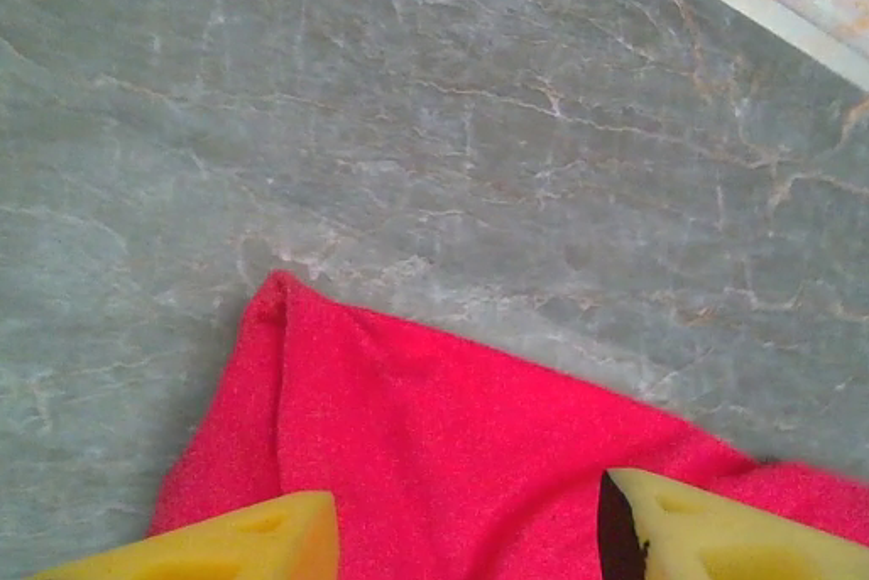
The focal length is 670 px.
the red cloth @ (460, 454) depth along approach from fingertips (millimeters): 152
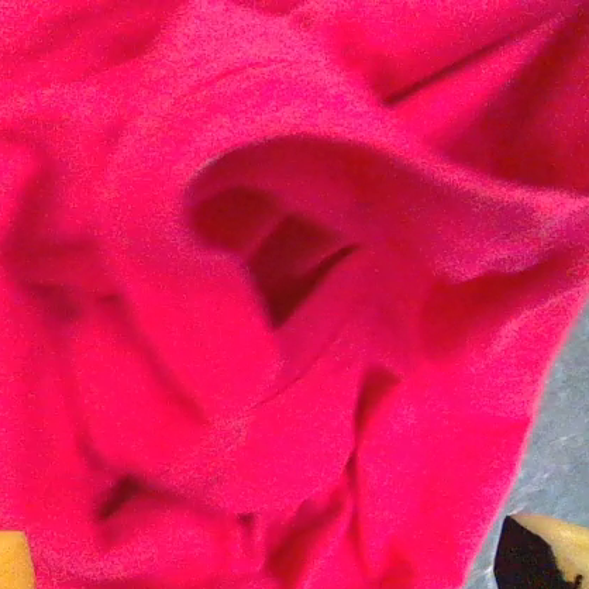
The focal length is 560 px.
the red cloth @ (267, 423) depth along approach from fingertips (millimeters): 92
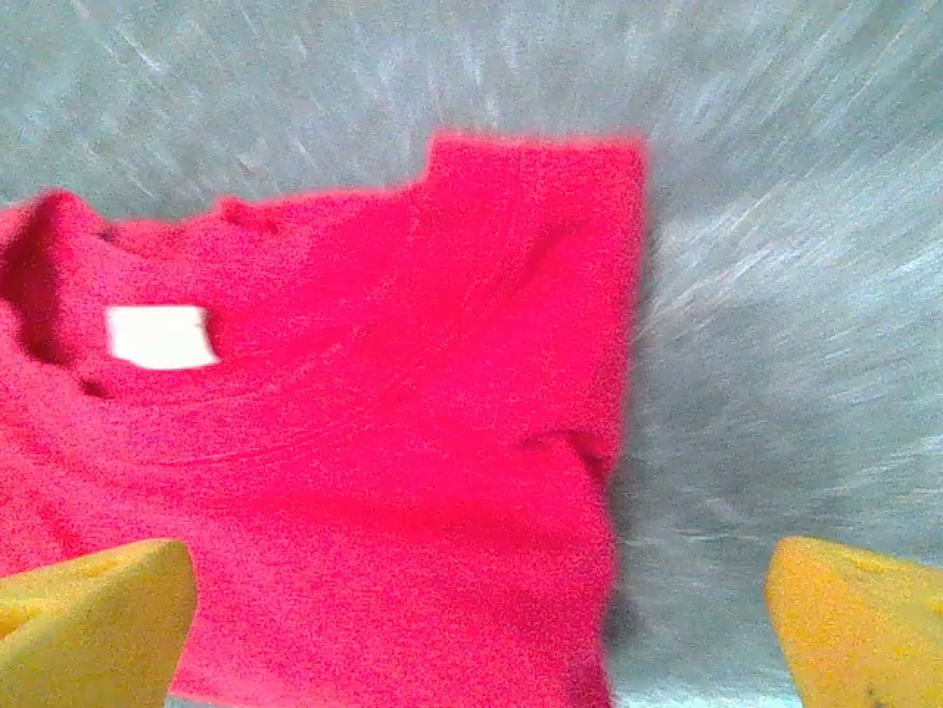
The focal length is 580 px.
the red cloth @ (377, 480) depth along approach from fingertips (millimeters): 68
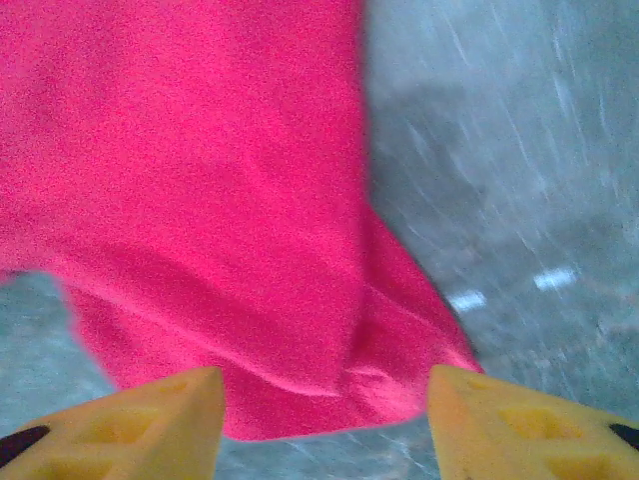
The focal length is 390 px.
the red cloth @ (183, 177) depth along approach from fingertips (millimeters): 90
